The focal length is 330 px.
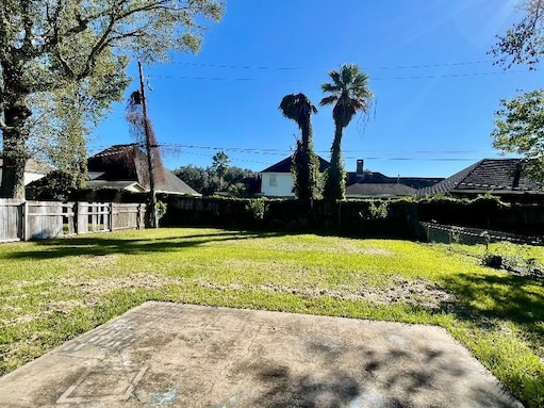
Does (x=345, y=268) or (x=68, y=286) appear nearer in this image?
(x=68, y=286)

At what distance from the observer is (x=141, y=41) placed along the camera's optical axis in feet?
47.9

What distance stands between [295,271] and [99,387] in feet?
16.1

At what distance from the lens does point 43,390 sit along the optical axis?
227cm

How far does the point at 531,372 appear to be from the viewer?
2.80m

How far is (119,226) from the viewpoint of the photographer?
16.1 meters

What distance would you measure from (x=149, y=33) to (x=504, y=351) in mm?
16073

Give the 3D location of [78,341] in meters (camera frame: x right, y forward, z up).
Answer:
(-1.87, 3.13, -1.33)

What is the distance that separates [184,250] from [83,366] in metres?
7.01

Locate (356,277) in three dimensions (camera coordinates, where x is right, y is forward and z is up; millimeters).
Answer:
(1652, 6440, -1454)

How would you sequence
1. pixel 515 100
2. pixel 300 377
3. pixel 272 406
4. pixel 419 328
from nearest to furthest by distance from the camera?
1. pixel 272 406
2. pixel 300 377
3. pixel 419 328
4. pixel 515 100

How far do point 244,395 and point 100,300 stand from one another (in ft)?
10.1

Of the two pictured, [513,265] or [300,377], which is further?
[513,265]

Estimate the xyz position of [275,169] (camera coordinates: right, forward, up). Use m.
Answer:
(0.34, 35.40, 3.59)

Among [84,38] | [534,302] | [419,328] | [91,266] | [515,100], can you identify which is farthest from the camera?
[84,38]

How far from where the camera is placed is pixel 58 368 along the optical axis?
259cm

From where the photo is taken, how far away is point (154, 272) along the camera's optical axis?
6.45 metres

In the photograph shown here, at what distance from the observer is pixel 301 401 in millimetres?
2210

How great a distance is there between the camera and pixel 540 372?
2795 mm

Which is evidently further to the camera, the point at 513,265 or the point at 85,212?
the point at 85,212

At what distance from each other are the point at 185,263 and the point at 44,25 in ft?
33.0

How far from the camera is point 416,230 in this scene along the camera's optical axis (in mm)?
16465

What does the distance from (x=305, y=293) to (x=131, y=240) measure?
8988mm
